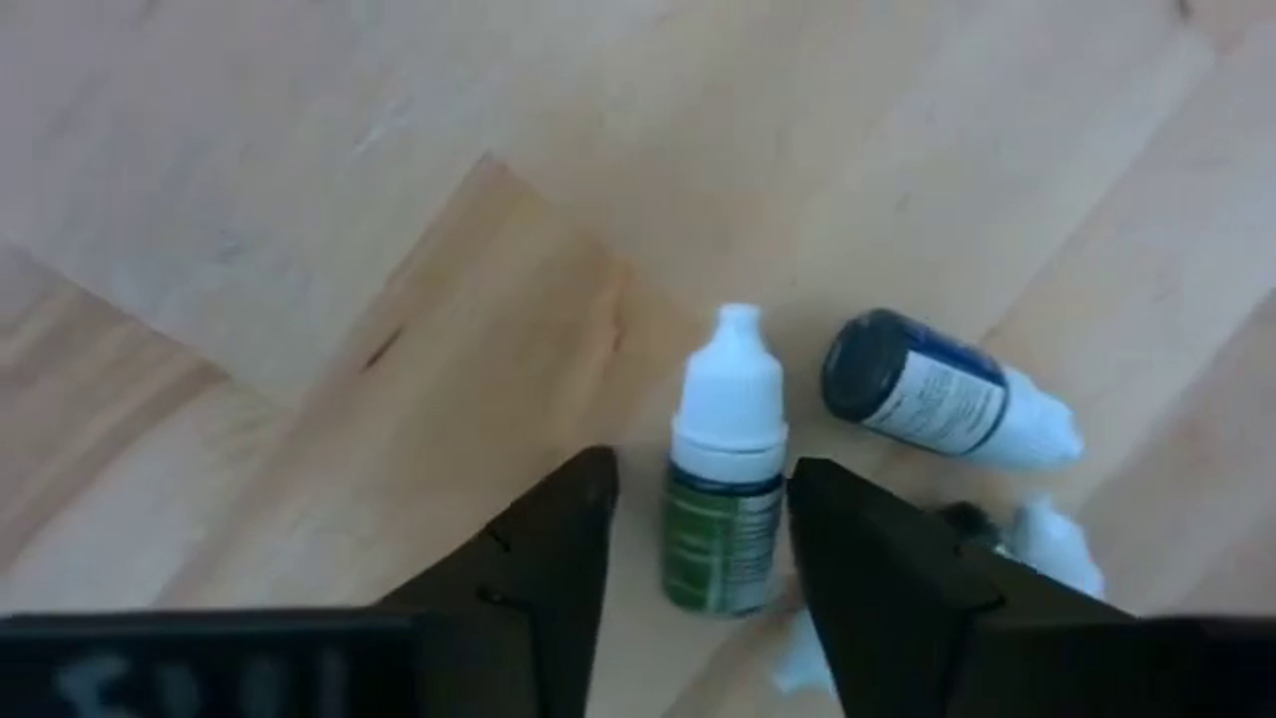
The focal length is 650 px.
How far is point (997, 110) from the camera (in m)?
0.10
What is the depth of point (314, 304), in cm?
9.1
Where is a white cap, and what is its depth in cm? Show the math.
Pixel: (728, 421)
Endpoints: (729, 304), (729, 481)
Size in pixels = 481 - 304 = 177 px
True size: about 2.6 cm
Distance from the camera = focal length * true size / size in pixels = 650 * 2.6 / 177 = 9.5 cm
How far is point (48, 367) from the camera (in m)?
0.09
